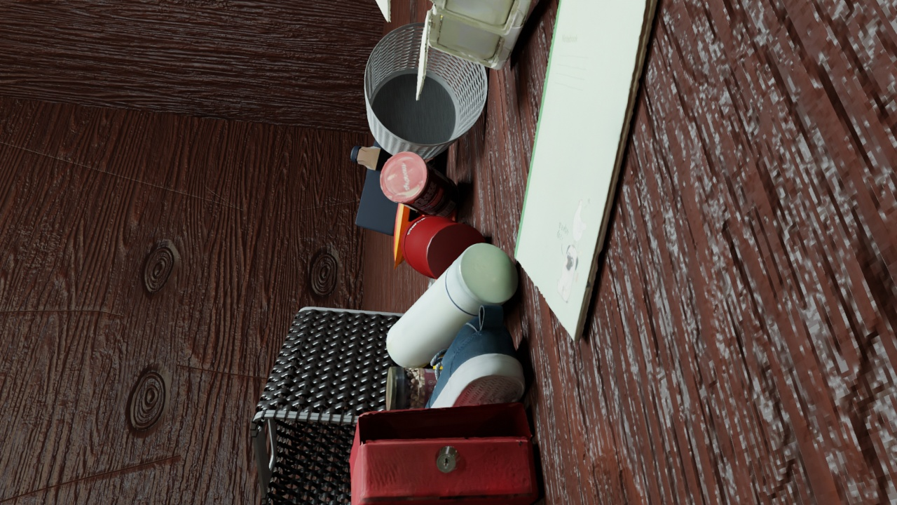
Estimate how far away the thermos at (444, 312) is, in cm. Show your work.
Opposite edges: (506, 254), (396, 364)
Real size parallel to the image plane ≈ 17.4 cm
Size in the image = √((506 - 396)² + (364 - 254)²) = 156 px
Focal length ≈ 640 px
Distance = focal length · real size / size in the image = 640 · 17.4 / 156 = 71.4 cm
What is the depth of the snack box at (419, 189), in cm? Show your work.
Opposite edges: (380, 170), (458, 200)
Real size parallel to the image plane ≈ 11.9 cm
Size in the image = √((458 - 380)² + (200 - 170)²) = 84 px
Distance = focal length · real size / size in the image = 640 · 11.9 / 84 = 90.7 cm
